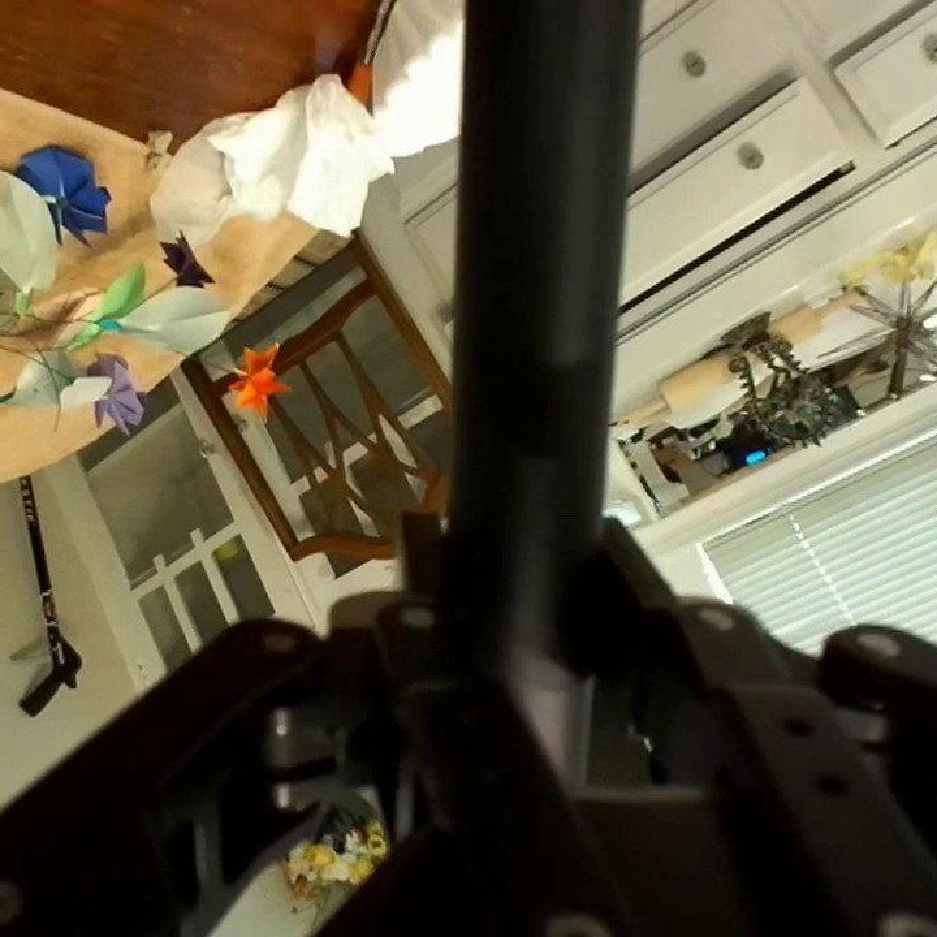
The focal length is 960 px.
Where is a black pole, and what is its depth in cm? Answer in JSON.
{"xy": [549, 47], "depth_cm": 12.0}
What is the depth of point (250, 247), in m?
0.74
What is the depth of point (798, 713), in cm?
9.9
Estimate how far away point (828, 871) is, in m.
0.07
